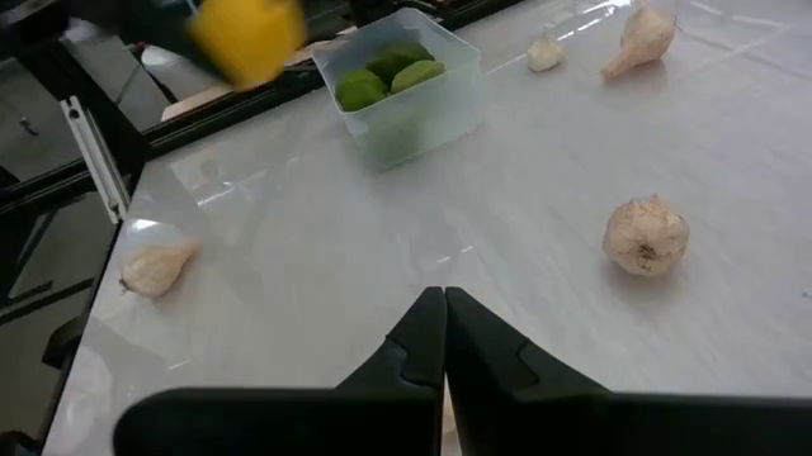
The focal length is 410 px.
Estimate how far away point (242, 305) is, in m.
0.305
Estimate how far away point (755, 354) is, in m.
0.191
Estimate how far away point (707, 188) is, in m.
0.263
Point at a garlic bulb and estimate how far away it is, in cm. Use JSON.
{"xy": [647, 229], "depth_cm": 20.9}
